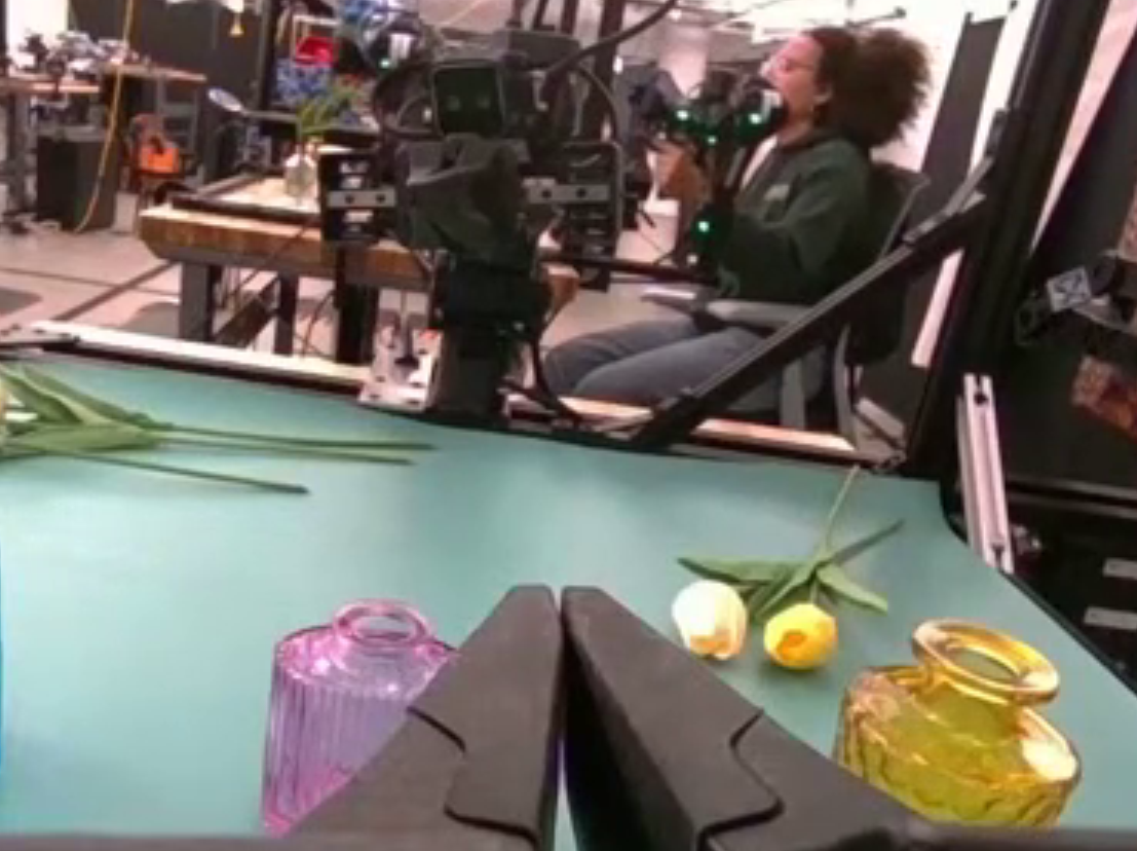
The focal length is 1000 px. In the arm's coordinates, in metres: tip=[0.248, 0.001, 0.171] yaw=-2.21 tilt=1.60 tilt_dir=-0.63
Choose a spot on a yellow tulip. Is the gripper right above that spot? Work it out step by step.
Yellow tulip: at (799, 636)
Where the gripper would land: below the picture
Error right in the picture: about 0.168 m
Error up in the picture: about 0.342 m
Picture right, in the arm's axes = (cos(yaw), sin(yaw)) = (cos(-2.21), sin(-2.21)) = (-0.597, -0.803)
Picture up, in the arm's axes = (-sin(yaw), cos(yaw)) = (0.803, -0.597)
Move = error right * picture right + error up * picture up = 0.168 * (-0.597, -0.803) + 0.342 * (0.803, -0.597) = (0.174, -0.339) m
New position = tip + move = (0.248, 0.001) + (0.174, -0.339) = (0.422, -0.338) m
Length of the move = sqrt(0.174^2 + (-0.339)^2) = 0.381 m
Lined up (within 0.02 m)? 0.381 >= 0.02, so no
